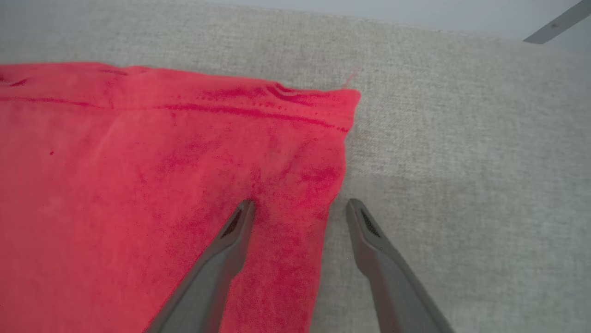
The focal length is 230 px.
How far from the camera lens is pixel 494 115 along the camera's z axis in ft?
0.431

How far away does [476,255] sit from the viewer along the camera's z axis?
117 mm

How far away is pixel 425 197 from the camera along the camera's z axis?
0.399 ft

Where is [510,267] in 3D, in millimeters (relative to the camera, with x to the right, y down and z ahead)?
(116, 55, 117)

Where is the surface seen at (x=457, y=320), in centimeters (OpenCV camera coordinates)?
(8.2, 7.8, 11.1)

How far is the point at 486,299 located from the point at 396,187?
0.073 metres

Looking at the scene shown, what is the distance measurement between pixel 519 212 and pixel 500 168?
0.084 ft

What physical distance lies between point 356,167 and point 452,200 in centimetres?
5.4

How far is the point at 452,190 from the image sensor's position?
0.405ft

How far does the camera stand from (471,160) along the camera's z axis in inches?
4.99

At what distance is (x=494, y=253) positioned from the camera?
0.118 m

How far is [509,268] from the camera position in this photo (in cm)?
11.7

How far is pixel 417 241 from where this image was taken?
0.117 metres

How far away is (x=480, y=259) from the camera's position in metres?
0.117

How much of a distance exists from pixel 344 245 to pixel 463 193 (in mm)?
73

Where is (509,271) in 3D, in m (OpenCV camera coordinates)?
(0.115, 0.057, 0.117)

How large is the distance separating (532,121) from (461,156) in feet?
0.197

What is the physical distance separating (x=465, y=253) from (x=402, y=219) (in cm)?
3.7
